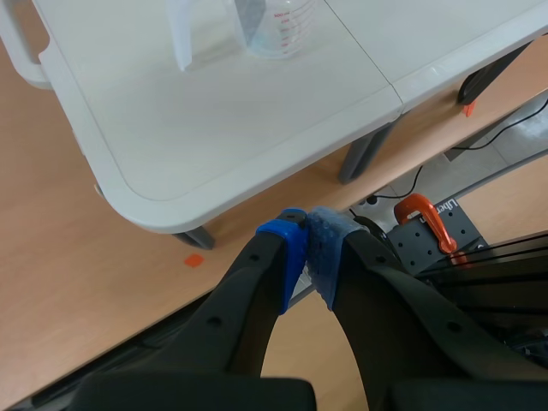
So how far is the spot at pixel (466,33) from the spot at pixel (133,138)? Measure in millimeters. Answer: 333 mm.
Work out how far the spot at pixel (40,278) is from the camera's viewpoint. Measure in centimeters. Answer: 50 cm.
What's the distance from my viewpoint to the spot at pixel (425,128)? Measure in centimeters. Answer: 54 cm.
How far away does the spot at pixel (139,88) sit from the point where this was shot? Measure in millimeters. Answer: 312 mm.
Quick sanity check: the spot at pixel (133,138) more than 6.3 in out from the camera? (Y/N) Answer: Y.
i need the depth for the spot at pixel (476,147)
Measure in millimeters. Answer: 1321 mm.
